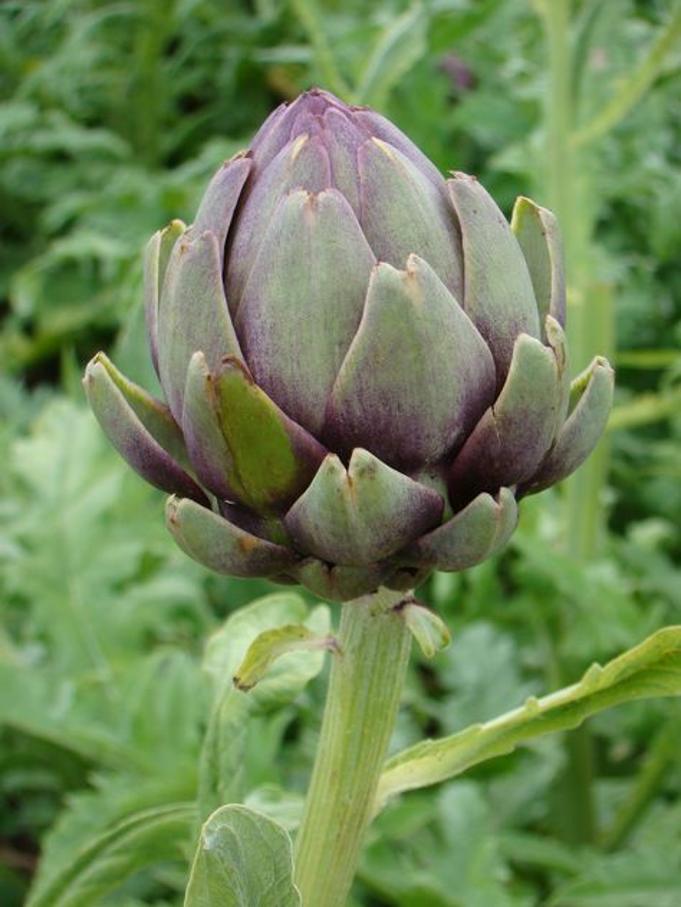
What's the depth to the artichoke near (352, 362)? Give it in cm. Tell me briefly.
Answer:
About 37.8 centimeters from the camera.
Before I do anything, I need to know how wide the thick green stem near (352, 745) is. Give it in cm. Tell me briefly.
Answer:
Somewhere near 1.4 centimeters.
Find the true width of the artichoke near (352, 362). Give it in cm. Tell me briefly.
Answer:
Somewhere near 9.7 centimeters.
